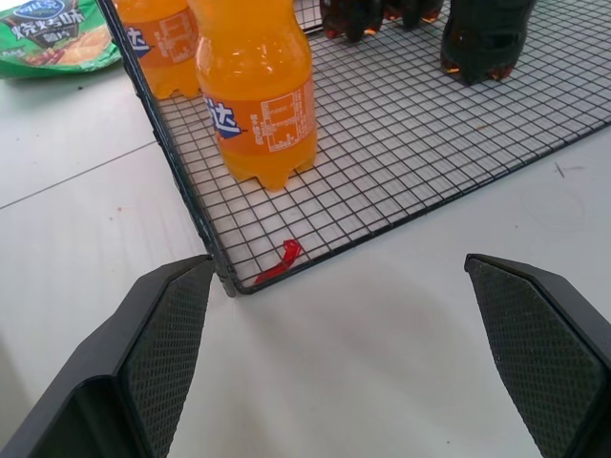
Q1. Along the viewing direction, how far away is the small red scrap at (282,260)?
1) 20.5 cm 2) 9.5 cm
A1. 1

Q2. Determine whether the spot at pixel (299,183) is located at a distance greater than 60 cm from the camera.
1) No 2) Yes
A2. 1

Q3. How far apart are the small red scrap at (282,260) and the spot at pixel (82,175) in real space, point to point?
1) 8.7 cm 2) 32.5 cm 3) 4.5 cm 4) 16.8 cm
A3. 4

Q4. Which is nearest the camera out of the spot at pixel (49,62) and the spot at pixel (515,385)?
1) the spot at pixel (49,62) 2) the spot at pixel (515,385)
A4. 2

Q5. how far between the spot at pixel (299,183) and the spot at pixel (515,385)
1) 26.5 cm 2) 18.4 cm
A5. 2

Q6. Quick check: how far is the spot at pixel (238,425) from the spot at pixel (391,409)?
1) 16.6 cm 2) 6.1 cm 3) 10.1 cm 4) 27.4 cm
A6. 2

Q7. Compare the spot at pixel (391,409) with the spot at pixel (437,161): which one is closer to the camera?
1) the spot at pixel (437,161) 2) the spot at pixel (391,409)
A7. 2

